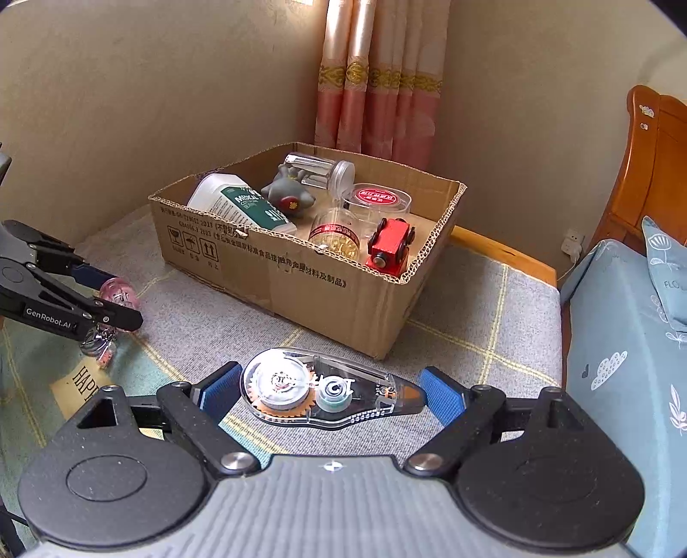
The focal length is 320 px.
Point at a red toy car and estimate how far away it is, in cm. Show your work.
Pixel: (388, 247)
Opposite edges: (369, 240), (409, 250)
Size in pixels = √((409 - 369)² + (250 - 240)²) = 41 px
True size ≈ 3.4 cm
Distance = focal length · true size / size in pixels = 320 · 3.4 / 41 = 26.5 cm
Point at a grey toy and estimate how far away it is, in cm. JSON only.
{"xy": [287, 193], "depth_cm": 33.1}
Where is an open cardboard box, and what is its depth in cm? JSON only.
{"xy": [300, 283], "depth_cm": 22.3}
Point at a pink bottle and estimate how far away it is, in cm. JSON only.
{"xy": [122, 294], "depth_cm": 23.2}
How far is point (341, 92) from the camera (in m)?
0.597
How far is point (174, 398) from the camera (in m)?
0.082
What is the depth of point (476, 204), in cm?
121.0
